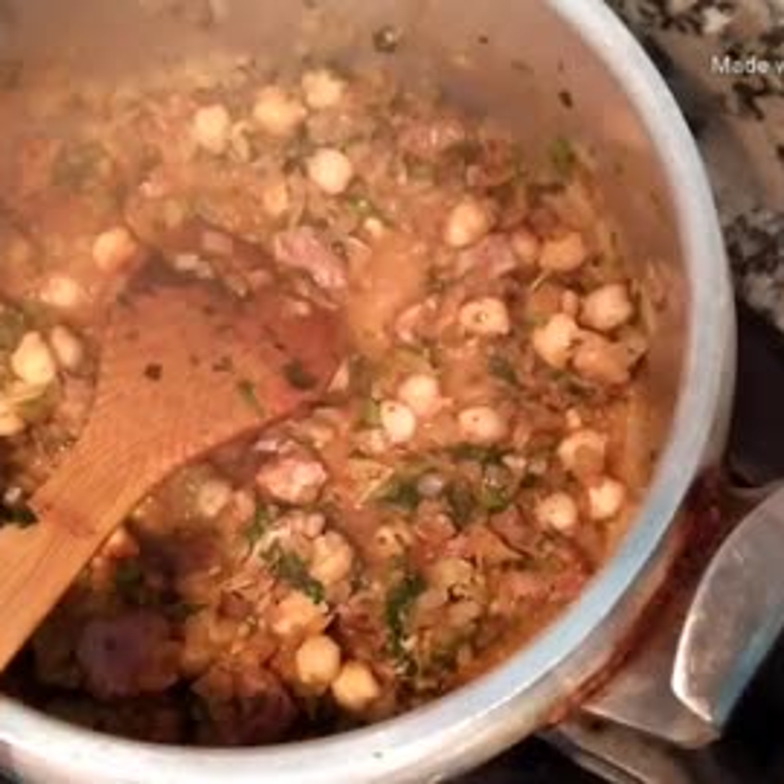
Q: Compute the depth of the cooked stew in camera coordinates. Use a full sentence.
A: The depth at the cooked stew is 787 mm.
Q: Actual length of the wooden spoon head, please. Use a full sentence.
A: Tip to tip, the wooden spoon head measures about 89 mm.
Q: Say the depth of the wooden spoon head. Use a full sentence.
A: The camera sees the wooden spoon head at a depth of 762 mm.
